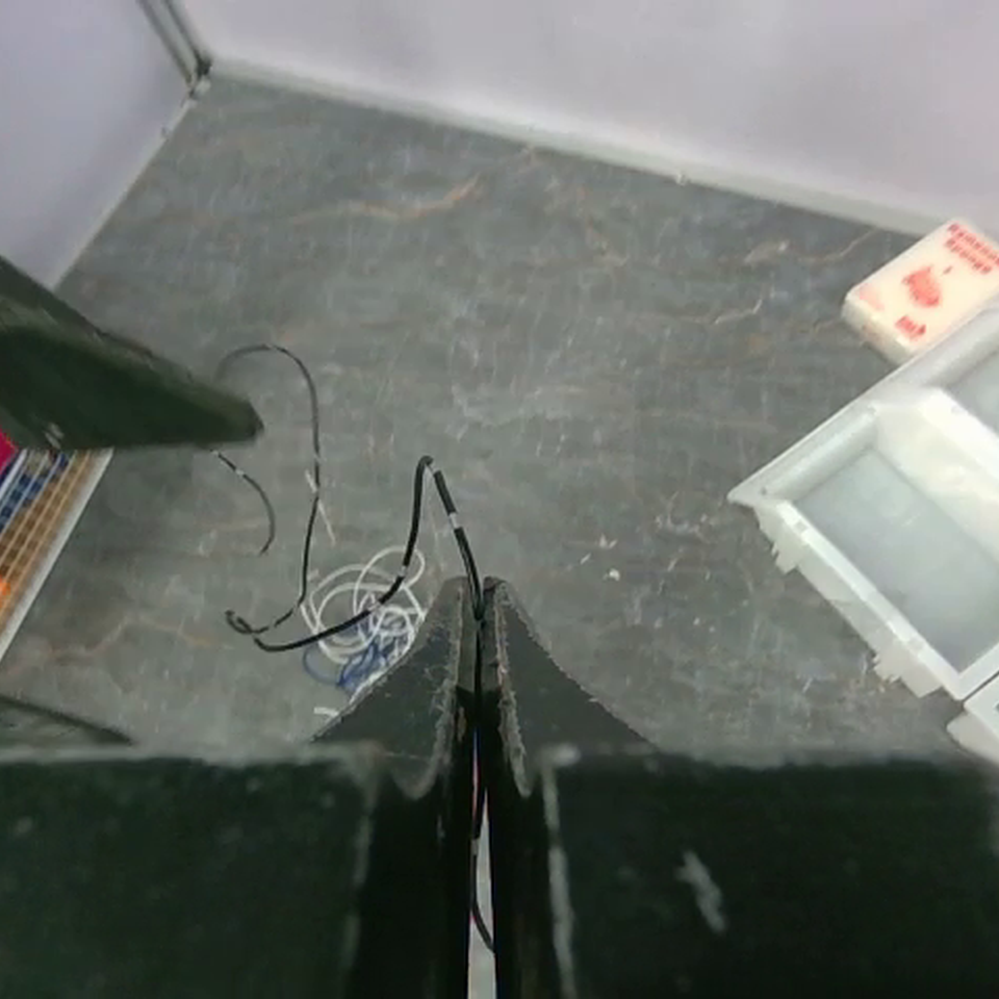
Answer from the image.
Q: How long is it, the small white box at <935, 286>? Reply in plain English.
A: Looks like 4.5in.
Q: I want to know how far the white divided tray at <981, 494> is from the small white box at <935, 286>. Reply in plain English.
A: Looks like 6.9in.
